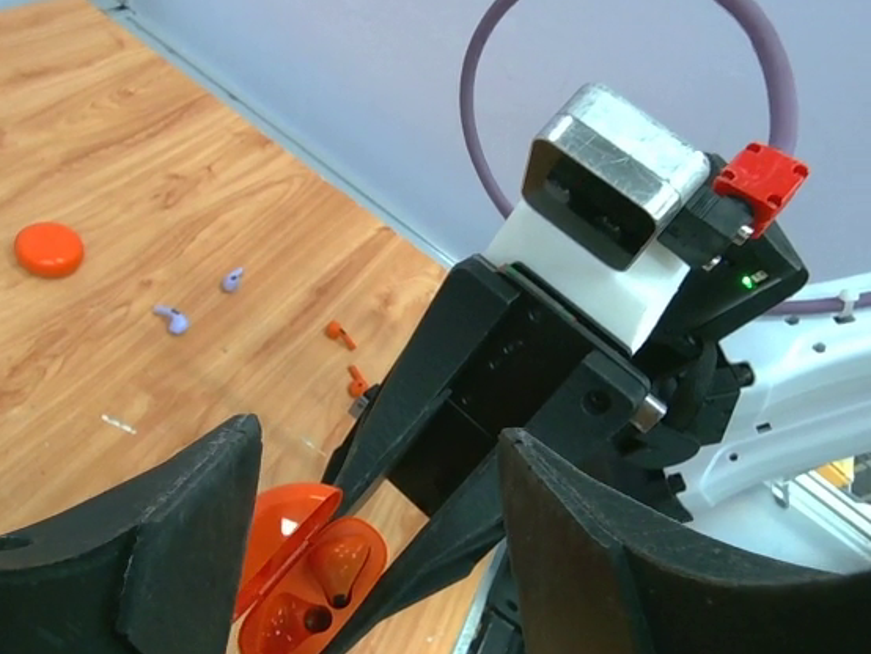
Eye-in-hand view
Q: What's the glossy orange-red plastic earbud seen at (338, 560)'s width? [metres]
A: Approximately 0.014 metres.
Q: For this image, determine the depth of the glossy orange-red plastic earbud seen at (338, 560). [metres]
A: The glossy orange-red plastic earbud seen at (338, 560) sits about 0.159 metres away.
